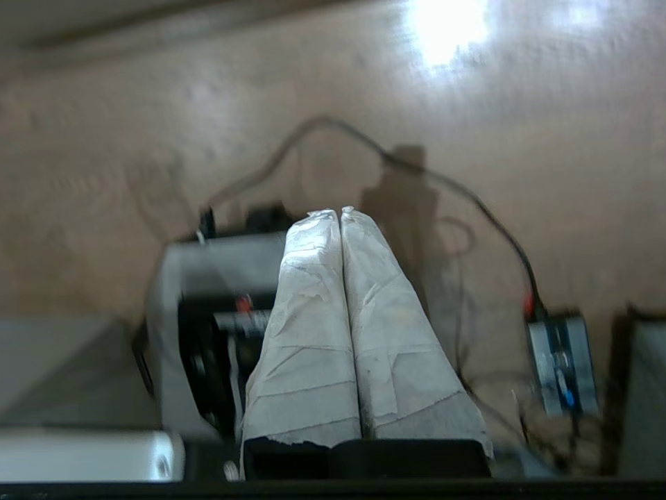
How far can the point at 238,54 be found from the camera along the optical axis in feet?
2.822

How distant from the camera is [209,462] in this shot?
0.371m

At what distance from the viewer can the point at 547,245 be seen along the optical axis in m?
0.870

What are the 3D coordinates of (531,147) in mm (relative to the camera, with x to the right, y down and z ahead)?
(350, -182, 817)

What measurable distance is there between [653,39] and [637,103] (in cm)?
9.4

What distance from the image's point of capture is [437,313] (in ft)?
3.140

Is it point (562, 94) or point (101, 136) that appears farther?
point (101, 136)

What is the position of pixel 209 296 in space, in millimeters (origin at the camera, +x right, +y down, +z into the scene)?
(-218, 82, 769)

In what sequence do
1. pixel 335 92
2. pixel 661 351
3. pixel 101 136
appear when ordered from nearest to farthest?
pixel 661 351 → pixel 335 92 → pixel 101 136

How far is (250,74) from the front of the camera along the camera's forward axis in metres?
0.870

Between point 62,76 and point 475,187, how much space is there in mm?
918

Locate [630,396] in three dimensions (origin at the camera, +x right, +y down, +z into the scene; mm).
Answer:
(519, 256, 811)

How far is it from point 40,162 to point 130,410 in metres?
0.686

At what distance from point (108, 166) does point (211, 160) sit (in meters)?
0.268

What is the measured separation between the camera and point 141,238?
1055 mm

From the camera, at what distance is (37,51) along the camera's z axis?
93.8 centimetres

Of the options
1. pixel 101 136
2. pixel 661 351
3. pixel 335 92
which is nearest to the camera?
pixel 661 351

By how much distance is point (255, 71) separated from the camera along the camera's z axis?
0.866 metres

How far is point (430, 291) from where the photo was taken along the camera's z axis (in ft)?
3.107

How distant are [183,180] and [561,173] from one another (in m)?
0.759

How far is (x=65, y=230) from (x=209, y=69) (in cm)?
58.0

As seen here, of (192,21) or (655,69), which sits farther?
(192,21)

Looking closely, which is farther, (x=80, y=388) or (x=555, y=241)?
(x=80, y=388)
